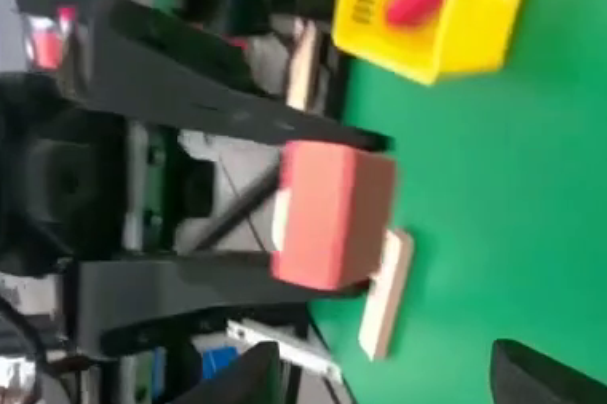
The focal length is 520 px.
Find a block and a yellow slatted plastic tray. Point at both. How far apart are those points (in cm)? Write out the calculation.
Block: at (339, 176), depth: about 10.4 cm
Yellow slatted plastic tray: at (456, 45), depth: about 28.8 cm
Gap across the image: about 12.7 cm
Depth gap = 28.8 - 10.4 = 18.4 cm
Distance = sqrt(gap across the image^2 + depth gap^2) = sqrt(12.7^2 + 18.4^2) = 22.4 cm
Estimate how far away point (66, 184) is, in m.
0.147
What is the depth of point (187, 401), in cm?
7.7
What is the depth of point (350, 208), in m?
0.107
